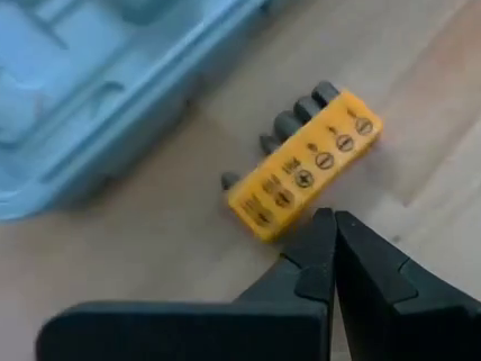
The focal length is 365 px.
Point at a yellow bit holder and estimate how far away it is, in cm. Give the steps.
Location: (291, 217)
Edge pixels: (243, 223), (372, 111)
Size in pixels = sqrt((372 - 243)^2 + (223 - 111)^2) = 171 px
Physical size ≈ 5.0 cm
Distance = focal length * physical size / size in pixels = 365 * 5.0 / 171 = 10.7 cm
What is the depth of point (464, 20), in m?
0.130
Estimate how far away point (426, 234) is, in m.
0.113
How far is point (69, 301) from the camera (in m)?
0.102
